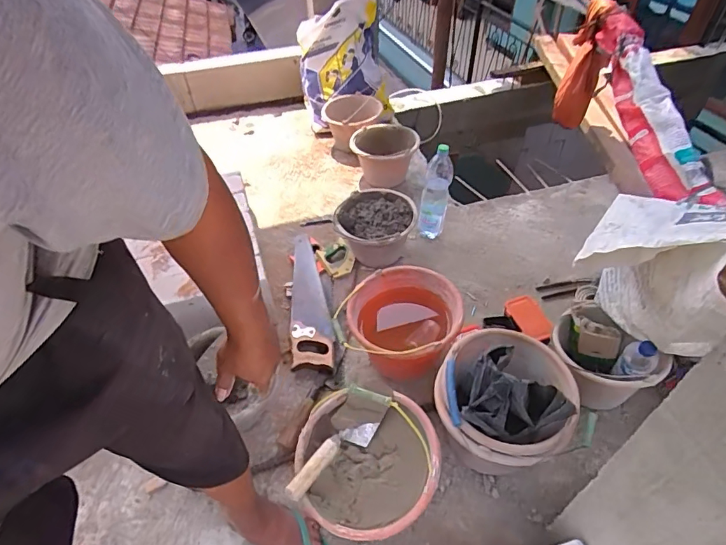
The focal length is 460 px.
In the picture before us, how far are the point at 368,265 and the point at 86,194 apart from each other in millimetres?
1328

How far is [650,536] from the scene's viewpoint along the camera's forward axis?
0.637 m

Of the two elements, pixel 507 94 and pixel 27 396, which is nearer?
pixel 27 396

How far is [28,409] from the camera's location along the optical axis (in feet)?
1.536

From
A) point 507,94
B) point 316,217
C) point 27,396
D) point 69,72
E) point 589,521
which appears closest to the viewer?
point 69,72

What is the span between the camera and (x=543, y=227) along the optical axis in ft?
5.322

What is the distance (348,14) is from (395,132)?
0.632 metres

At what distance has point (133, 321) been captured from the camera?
52.9 centimetres

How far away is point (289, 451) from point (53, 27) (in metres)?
1.043

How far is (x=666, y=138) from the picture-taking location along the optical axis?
58.87 inches

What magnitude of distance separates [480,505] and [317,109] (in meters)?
1.673

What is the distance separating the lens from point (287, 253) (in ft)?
5.118

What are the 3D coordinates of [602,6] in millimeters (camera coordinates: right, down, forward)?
(895, -993, 1748)

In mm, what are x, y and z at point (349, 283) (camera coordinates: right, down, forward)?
(-43, 33, 1460)

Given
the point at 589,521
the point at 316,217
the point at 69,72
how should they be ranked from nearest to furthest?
the point at 69,72, the point at 589,521, the point at 316,217

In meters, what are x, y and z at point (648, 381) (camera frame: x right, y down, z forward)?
(0.621, 0.238, 1.022)

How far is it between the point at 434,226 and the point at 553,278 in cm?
41.5

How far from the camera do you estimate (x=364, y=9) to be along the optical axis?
2.011 metres

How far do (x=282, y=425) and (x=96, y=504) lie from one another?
1.445ft

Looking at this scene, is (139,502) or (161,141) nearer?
(161,141)

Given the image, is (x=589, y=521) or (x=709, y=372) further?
(x=589, y=521)

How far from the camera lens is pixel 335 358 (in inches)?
50.06

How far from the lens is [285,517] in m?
0.959
